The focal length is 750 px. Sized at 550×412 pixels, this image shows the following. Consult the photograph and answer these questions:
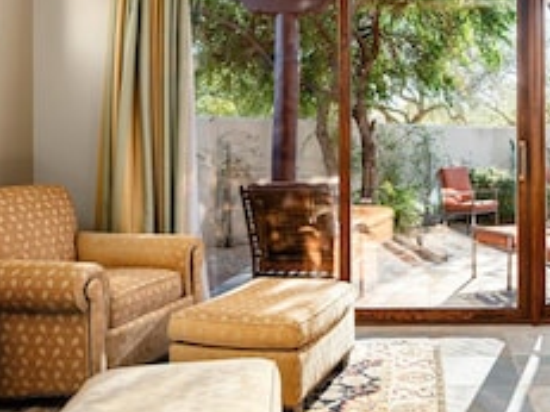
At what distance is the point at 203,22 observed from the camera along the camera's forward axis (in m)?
4.84

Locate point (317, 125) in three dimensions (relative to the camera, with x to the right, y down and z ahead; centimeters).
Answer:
(29, -52, 475)

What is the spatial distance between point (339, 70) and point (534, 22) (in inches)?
49.7

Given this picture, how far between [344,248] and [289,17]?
1512 millimetres

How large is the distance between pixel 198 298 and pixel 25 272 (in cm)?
105

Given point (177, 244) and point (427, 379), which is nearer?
point (427, 379)

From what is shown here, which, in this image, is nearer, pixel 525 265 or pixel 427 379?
pixel 427 379

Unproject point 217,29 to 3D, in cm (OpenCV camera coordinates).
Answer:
(-34, -113, 483)

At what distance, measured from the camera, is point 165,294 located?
13.3ft

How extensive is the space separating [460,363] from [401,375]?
14.5 inches

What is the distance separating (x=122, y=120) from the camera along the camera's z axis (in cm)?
471

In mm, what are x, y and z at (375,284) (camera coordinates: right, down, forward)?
(651, 494, 4773)

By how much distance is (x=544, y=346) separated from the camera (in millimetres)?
4092

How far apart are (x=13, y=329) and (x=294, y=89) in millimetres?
2131

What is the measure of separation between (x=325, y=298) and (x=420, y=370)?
0.67 meters

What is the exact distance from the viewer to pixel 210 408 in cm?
211

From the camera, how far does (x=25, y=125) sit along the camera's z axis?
4.93 meters

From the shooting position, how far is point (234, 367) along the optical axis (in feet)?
8.19

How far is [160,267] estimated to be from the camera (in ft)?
13.9

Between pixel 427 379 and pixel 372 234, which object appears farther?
pixel 372 234

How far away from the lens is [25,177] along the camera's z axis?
4965 mm
